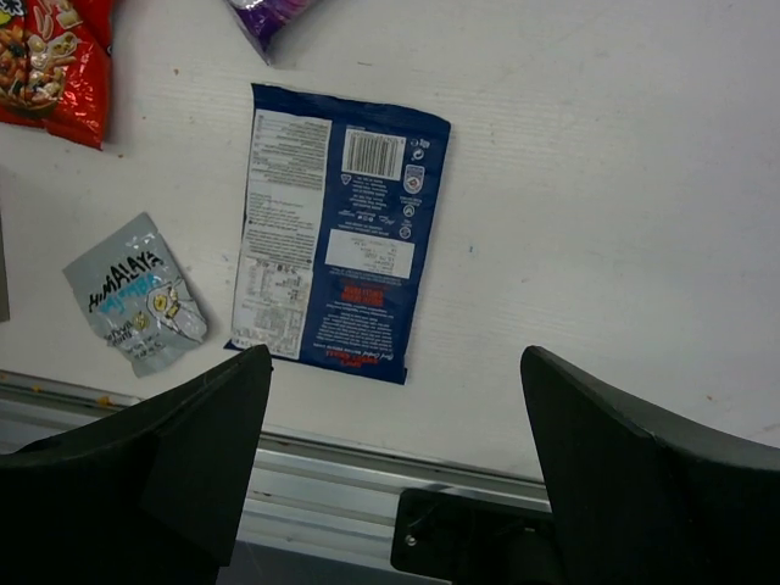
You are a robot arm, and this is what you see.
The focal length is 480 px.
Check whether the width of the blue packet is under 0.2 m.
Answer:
yep
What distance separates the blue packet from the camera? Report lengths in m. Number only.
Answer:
0.328
